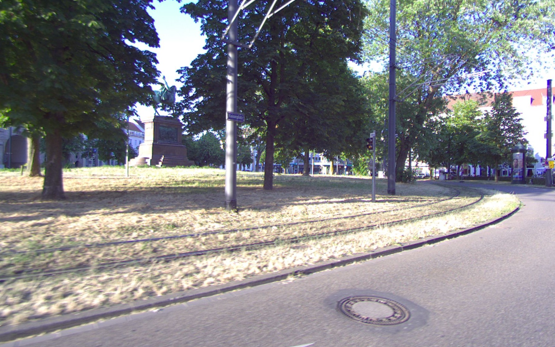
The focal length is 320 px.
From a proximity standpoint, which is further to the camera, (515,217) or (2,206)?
(515,217)

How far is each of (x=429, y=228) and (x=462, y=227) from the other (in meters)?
1.10

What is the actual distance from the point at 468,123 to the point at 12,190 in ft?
207

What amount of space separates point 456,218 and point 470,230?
1463mm

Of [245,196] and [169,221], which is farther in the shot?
[245,196]

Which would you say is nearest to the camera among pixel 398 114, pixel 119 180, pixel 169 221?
pixel 169 221

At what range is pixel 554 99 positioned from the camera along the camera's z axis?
72379 millimetres

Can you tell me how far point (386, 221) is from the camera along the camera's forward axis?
9200 mm

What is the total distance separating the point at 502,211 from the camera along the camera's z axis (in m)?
12.1

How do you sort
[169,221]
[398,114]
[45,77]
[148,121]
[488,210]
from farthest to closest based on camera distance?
[148,121], [398,114], [488,210], [45,77], [169,221]

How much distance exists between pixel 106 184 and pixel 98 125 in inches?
210

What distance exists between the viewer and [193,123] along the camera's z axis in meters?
12.2

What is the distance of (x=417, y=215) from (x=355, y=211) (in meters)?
2.07

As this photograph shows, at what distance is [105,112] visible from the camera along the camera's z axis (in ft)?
31.9

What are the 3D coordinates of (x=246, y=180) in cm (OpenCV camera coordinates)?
(-193, 39, 1989)

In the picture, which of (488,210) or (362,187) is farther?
(362,187)

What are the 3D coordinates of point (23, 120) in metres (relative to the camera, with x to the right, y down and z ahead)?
(-6.60, -1.31, 8.11)

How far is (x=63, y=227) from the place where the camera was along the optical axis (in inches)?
274

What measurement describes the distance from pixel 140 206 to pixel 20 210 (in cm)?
287

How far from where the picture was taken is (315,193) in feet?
46.1

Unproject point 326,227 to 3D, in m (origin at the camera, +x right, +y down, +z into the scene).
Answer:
(1.26, 1.33, 8.20)

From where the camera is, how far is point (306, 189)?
51.8ft

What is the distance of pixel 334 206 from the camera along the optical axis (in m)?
12.2
